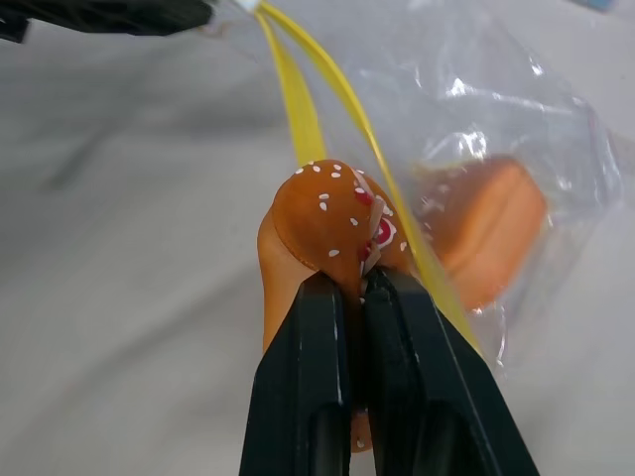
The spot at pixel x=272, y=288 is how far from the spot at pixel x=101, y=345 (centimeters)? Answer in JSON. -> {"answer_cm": 9.5}
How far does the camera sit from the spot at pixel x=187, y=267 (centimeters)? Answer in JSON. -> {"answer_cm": 17.0}
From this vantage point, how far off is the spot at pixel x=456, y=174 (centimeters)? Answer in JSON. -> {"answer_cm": 19.7}
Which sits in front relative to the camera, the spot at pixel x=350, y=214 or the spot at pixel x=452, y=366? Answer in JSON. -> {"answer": "spot at pixel x=452, y=366"}
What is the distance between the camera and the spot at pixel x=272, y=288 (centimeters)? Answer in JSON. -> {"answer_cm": 9.6}
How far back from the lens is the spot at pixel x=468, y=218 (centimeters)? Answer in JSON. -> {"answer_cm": 17.7}
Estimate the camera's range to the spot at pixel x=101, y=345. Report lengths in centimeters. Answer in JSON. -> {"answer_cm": 15.0}
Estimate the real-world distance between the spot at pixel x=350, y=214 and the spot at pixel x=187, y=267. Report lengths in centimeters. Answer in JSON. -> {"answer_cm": 10.6}
